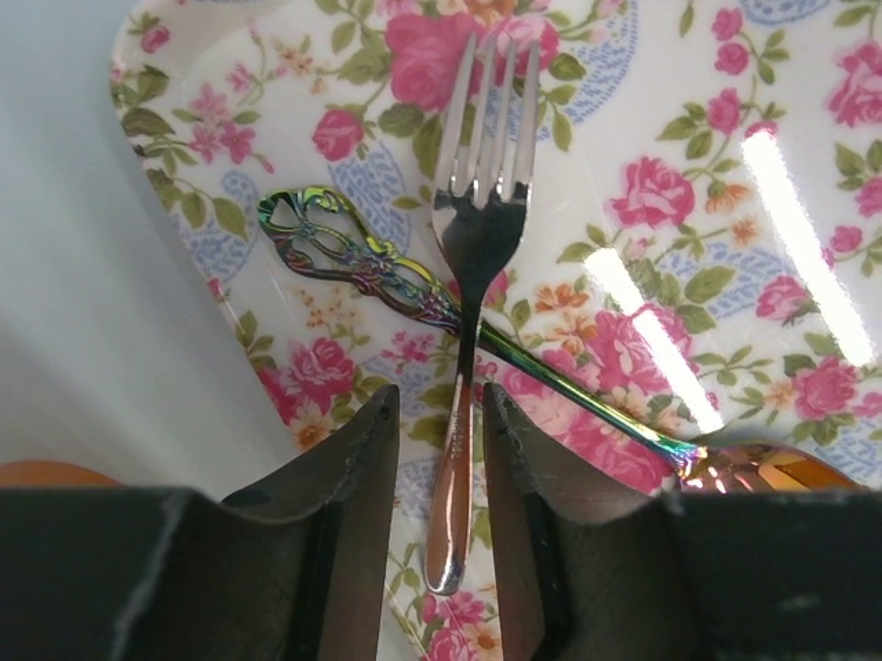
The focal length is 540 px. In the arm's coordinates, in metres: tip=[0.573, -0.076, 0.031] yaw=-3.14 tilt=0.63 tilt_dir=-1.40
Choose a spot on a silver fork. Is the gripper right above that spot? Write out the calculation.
Silver fork: pixel (478, 210)
Spot straight below the gripper: (443, 386)
Offset right in the image ~ 0.010 m
Offset up in the image ~ 0.051 m
Image right, in the arm's axes = (cos(yaw), sin(yaw)) = (cos(-3.14), sin(-3.14)) = (-1.000, -0.002)
Image up, in the arm's axes = (-sin(yaw), cos(yaw)) = (0.002, -1.000)
Move = offset right * image right + offset up * image up = 0.010 * (-1.000, -0.002) + 0.051 * (0.002, -1.000) = (-0.010, -0.051) m
Target = tip + move = (0.573, -0.076) + (-0.010, -0.051) = (0.563, -0.127) m
Distance to move = sqrt((-0.010)**2 + (-0.051)**2) = 0.052 m
Lined up (within 0.02 m)? 0.052 >= 0.02, so no
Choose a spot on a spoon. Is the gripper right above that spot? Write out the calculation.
Spoon: pixel (706, 462)
Spot straight below the gripper: (443, 386)
Offset right in the image ~ 0.076 m
Offset up in the image ~ -0.020 m
Image right, in the arm's axes = (cos(yaw), sin(yaw)) = (cos(-3.14), sin(-3.14)) = (-1.000, -0.002)
Image up, in the arm's axes = (-sin(yaw), cos(yaw)) = (0.002, -1.000)
Move = offset right * image right + offset up * image up = 0.076 * (-1.000, -0.002) + (-0.020) * (0.002, -1.000) = (-0.076, 0.020) m
Target = tip + move = (0.573, -0.076) + (-0.076, 0.020) = (0.497, -0.056) m
Distance to move = sqrt((-0.076)**2 + 0.020**2) = 0.079 m
Lined up (within 0.02 m)? 0.079 >= 0.02, so no
